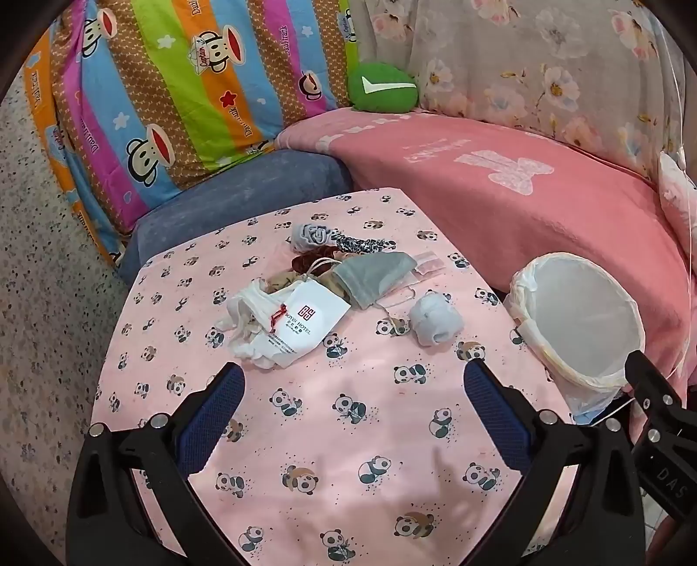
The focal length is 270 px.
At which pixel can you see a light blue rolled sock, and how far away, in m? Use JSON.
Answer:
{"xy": [436, 319], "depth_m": 0.272}

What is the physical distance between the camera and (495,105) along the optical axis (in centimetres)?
83.1

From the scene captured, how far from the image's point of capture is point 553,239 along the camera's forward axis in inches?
15.84

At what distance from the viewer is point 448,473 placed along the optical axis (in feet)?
0.630

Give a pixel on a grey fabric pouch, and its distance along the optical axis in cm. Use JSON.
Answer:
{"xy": [375, 274], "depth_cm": 33.6}

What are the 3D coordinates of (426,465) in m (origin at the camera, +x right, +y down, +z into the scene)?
(0.067, 0.167, 0.202)

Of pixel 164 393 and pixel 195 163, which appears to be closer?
pixel 164 393

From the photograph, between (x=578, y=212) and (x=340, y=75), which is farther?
(x=340, y=75)

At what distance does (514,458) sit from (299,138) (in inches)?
43.62

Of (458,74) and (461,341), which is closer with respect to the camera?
(461,341)

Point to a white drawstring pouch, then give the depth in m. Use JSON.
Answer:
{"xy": [312, 321], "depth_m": 0.300}

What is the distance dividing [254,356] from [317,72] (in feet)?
3.990

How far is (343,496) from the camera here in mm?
190

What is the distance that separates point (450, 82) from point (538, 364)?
1211mm

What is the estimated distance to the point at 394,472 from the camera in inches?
7.95

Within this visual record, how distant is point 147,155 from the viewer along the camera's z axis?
25.20 inches

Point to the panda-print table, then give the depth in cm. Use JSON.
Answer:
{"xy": [304, 435], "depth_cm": 23.8}

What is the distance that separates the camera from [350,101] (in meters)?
1.138

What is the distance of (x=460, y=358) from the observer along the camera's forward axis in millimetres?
277

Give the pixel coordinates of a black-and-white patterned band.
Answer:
[361,246]

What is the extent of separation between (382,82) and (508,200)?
1.019 meters

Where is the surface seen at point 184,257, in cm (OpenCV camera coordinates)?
(-37.8, -6.1, 50.5)
